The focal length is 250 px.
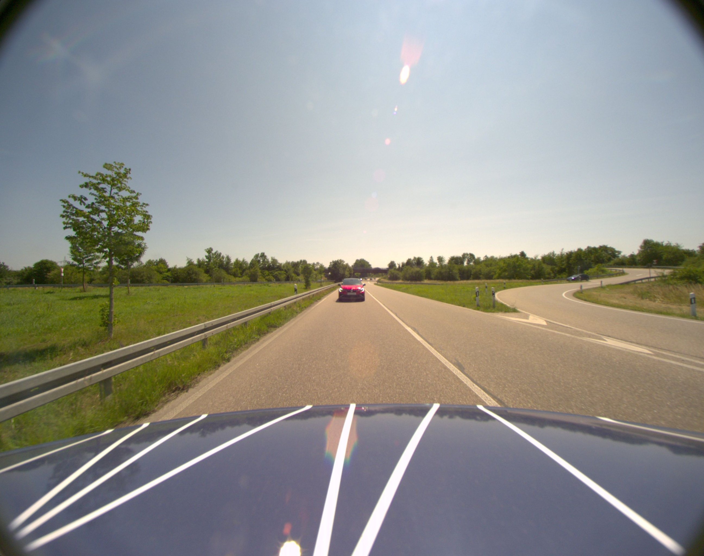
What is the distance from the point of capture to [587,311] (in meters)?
12.2

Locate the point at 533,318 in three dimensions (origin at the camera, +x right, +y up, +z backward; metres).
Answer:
(7.03, -1.47, -9.65)

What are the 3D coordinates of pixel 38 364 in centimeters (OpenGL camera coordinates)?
(-673, -179, -528)

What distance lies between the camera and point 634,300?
19.0 metres

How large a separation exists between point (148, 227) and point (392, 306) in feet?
37.1

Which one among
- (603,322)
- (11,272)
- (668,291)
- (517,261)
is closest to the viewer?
(603,322)

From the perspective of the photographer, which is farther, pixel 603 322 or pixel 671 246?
pixel 671 246

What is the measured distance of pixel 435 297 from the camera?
65.2 ft

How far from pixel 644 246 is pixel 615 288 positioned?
243ft

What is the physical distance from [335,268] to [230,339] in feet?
188

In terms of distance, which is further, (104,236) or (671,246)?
(671,246)

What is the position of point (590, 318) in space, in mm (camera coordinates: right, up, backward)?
(9693, -1519, -10087)

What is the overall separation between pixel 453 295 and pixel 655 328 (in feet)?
44.1

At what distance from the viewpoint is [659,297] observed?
17.3 m

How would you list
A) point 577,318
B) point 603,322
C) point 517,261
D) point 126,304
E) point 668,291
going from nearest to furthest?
1. point 603,322
2. point 577,318
3. point 126,304
4. point 668,291
5. point 517,261

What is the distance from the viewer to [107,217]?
6407mm

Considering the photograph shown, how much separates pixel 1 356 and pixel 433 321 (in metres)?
11.8

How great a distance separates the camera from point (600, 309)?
13362 millimetres

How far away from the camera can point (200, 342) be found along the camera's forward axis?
15.6 feet

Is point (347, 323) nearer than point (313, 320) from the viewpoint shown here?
Yes

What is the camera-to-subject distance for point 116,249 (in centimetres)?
649

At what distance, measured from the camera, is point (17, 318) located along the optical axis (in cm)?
1023

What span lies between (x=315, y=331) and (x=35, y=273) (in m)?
119
